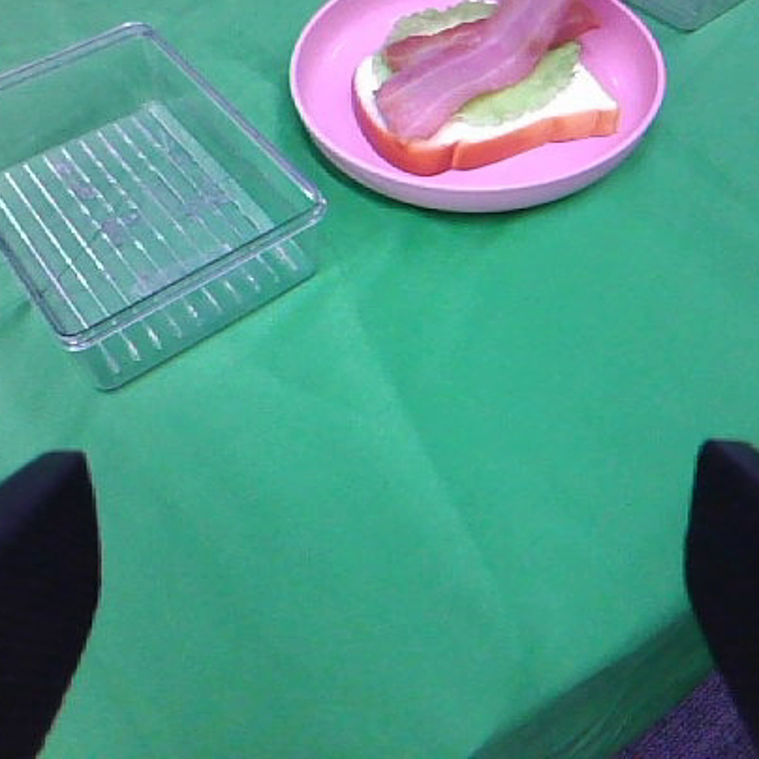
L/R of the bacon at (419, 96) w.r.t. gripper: right
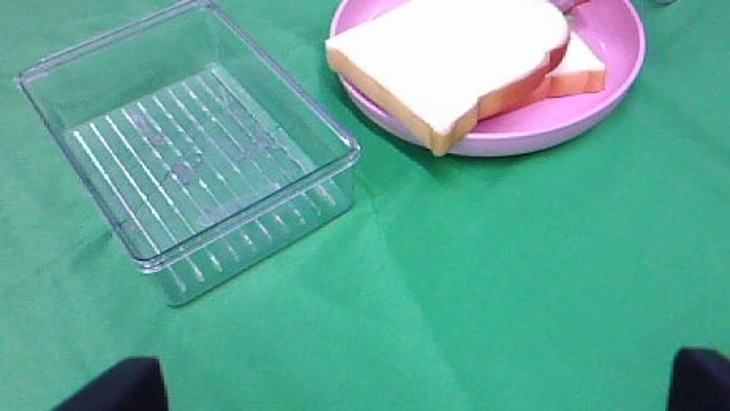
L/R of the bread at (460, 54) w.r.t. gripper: right
